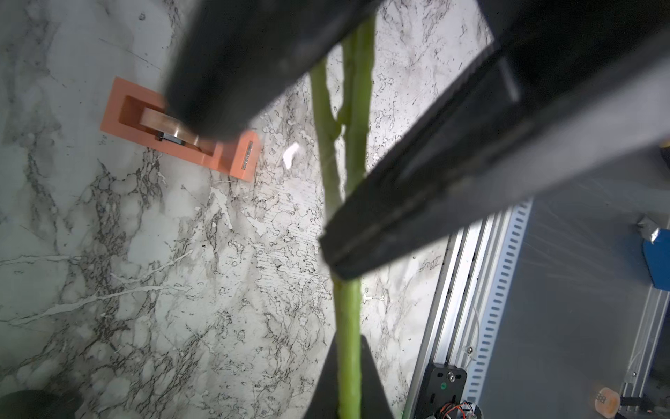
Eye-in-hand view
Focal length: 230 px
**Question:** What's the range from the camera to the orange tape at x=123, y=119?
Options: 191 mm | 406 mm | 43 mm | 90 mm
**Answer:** 191 mm

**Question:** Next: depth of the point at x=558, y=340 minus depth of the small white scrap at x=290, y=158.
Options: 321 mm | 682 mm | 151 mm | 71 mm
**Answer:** 151 mm

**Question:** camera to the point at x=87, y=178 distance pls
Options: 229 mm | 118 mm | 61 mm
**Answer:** 229 mm

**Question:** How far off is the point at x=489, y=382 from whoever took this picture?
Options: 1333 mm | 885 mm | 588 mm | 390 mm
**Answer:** 390 mm

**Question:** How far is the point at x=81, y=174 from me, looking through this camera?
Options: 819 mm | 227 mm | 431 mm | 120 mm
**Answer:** 227 mm

